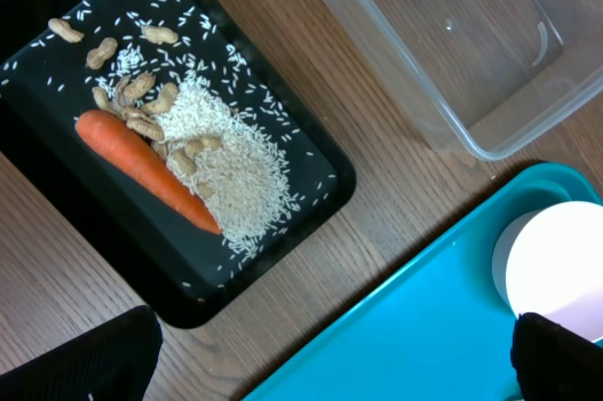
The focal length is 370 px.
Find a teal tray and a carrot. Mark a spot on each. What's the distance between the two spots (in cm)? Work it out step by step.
Teal tray: at (417, 345), depth ≈ 33.7 cm
Carrot: at (113, 142), depth ≈ 27.9 cm
Gap in the image plane ≈ 29.9 cm
Depth gap = 33.7 - 27.9 = 5.8 cm
Distance = sqrt(gap in the image plane^2 + depth gap^2) = sqrt(29.9^2 + 5.8^2) = 30.5 cm
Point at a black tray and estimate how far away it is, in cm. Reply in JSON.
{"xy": [151, 257], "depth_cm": 30.9}
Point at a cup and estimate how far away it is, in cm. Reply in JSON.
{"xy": [566, 258], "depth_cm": 33.2}
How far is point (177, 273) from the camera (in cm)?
31.3
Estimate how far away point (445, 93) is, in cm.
33.1
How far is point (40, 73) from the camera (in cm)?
29.4
